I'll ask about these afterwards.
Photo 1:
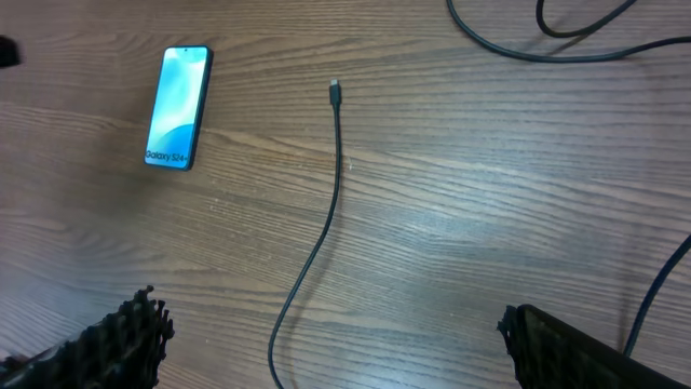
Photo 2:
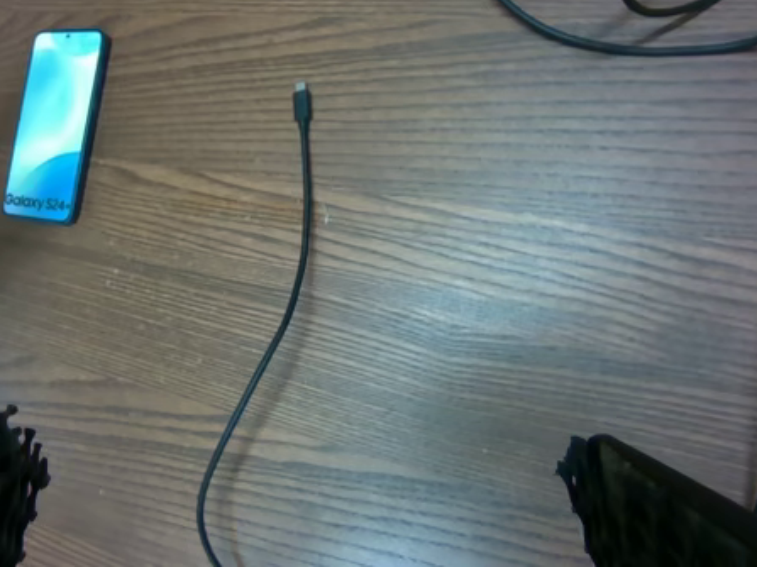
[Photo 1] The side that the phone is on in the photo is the left.
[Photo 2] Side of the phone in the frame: left.
